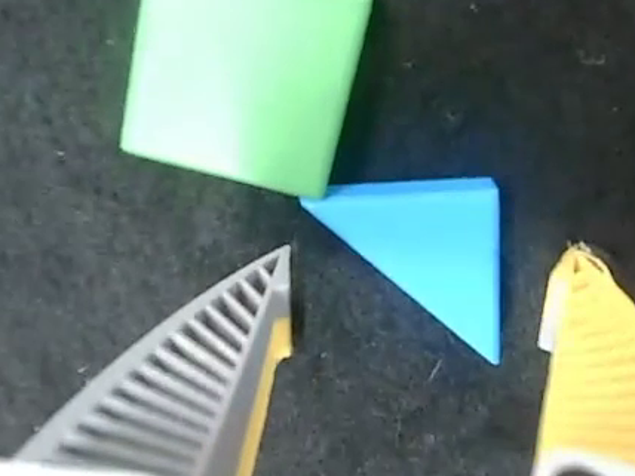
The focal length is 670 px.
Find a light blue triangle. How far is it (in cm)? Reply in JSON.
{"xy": [430, 242], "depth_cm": 11.5}
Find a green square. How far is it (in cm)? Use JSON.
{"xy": [247, 64], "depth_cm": 10.5}
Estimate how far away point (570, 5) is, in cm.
11.1
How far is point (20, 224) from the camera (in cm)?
12.8
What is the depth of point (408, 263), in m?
0.117
